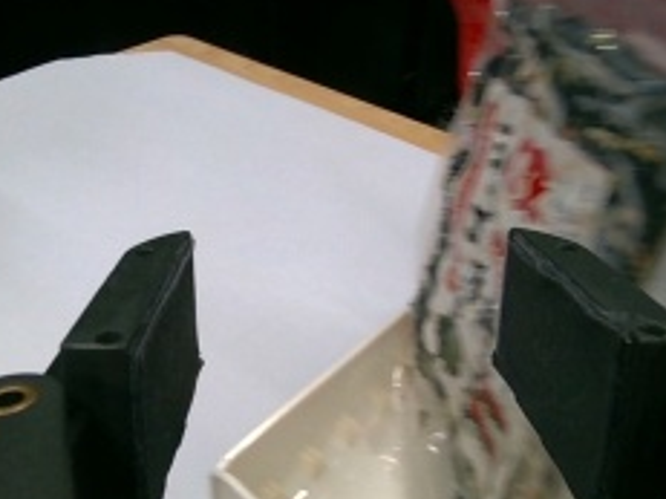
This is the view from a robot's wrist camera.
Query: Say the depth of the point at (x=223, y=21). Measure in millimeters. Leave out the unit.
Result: 1622
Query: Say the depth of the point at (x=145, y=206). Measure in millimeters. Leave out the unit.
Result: 472
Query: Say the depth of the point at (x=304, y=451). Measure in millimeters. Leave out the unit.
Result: 290
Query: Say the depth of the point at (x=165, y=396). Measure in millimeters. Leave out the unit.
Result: 80
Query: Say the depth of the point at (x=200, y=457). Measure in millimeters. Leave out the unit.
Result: 306
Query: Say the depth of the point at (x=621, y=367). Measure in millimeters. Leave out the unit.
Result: 72
